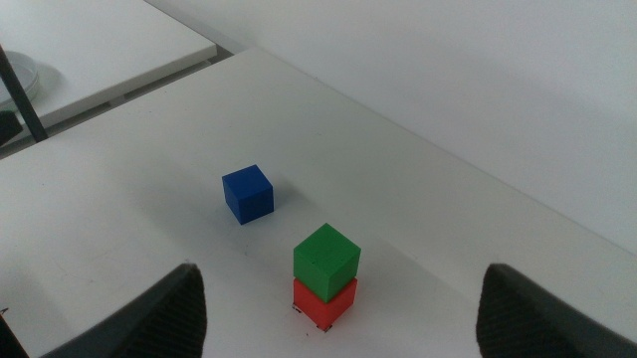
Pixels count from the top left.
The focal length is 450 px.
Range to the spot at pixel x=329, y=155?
0.698 meters
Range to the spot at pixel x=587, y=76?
0.504 meters
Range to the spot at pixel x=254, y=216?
0.600 meters
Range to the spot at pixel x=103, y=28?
0.917 meters
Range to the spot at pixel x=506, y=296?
0.103 meters
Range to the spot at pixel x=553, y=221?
0.635 meters
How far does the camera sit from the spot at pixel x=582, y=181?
0.573 meters
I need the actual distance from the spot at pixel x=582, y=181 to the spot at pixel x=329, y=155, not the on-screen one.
0.343 meters
